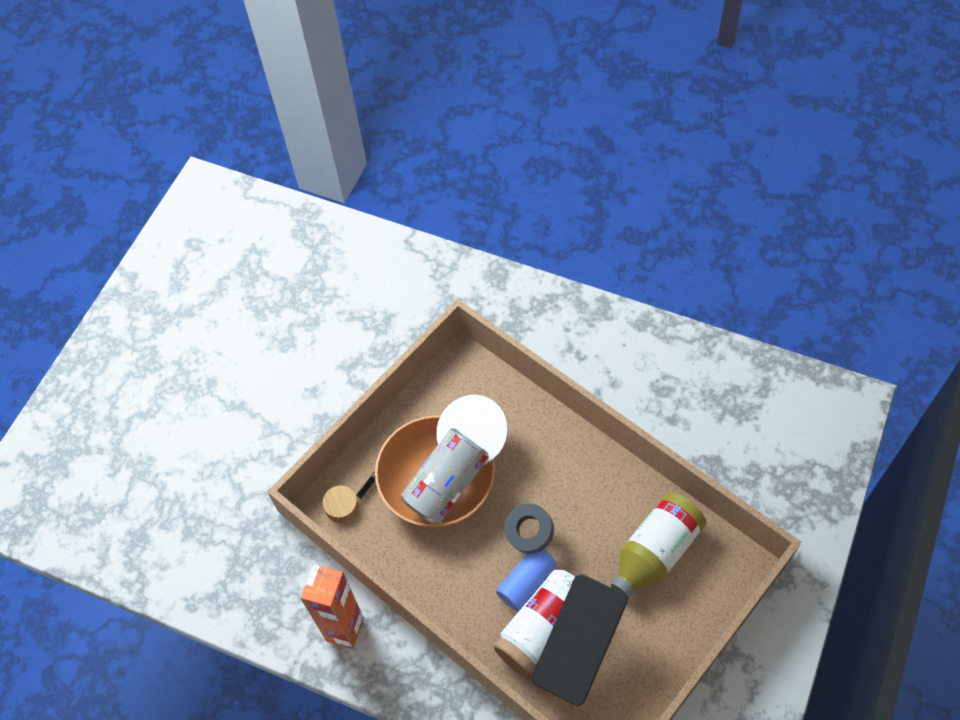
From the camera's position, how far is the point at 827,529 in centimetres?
160.0

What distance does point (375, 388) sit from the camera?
165.2 centimetres

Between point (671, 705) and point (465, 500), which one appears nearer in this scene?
point (671, 705)

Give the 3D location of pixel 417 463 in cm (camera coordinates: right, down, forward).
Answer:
(-9.0, 15.0, 166.5)

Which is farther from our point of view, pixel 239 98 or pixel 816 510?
pixel 239 98

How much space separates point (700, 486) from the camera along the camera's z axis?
5.198ft

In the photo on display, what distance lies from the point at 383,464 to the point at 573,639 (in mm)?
371

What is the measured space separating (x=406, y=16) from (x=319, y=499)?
1.921 m

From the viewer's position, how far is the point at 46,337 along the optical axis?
273.6 cm

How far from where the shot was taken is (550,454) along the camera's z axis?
65.70 inches

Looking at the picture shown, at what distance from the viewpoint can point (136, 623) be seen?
2392 mm

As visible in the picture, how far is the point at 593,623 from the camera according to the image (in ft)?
4.754

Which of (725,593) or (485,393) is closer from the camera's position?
(725,593)

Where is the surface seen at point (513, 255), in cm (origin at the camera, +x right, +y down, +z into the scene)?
(8.1, -25.3, 279.2)

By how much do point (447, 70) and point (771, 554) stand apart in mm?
1894

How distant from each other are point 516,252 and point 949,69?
1.263 m

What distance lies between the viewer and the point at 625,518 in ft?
5.305
